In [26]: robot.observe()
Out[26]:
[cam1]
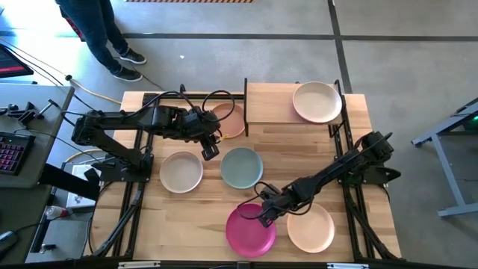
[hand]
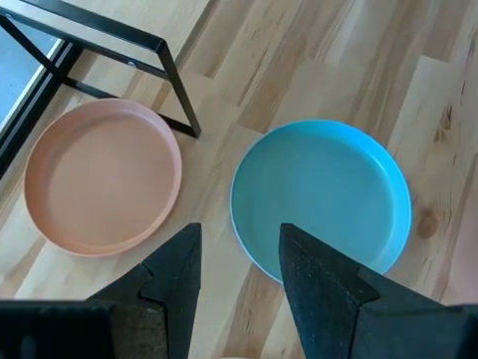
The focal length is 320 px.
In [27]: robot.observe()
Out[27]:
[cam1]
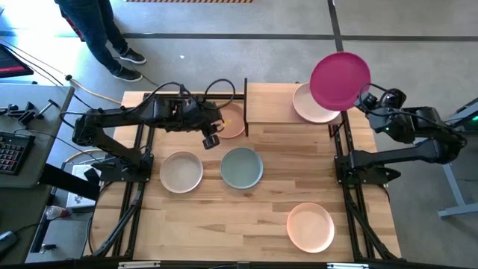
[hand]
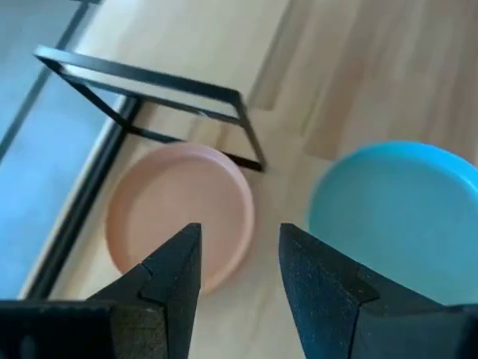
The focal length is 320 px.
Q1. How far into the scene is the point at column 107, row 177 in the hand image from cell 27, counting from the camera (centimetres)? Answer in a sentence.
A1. I'd say 43.2 centimetres.

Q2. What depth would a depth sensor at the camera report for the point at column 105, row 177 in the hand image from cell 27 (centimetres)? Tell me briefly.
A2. Close to 42.9 centimetres.

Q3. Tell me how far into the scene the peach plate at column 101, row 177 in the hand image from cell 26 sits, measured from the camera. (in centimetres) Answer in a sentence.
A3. I'd estimate 37.5 centimetres.

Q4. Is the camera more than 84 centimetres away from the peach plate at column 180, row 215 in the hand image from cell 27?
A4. no

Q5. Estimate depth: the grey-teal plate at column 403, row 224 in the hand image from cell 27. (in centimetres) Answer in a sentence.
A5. It's about 34.6 centimetres away.

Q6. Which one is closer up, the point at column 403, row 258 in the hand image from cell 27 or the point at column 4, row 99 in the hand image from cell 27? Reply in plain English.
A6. Going with the point at column 403, row 258 in the hand image from cell 27.

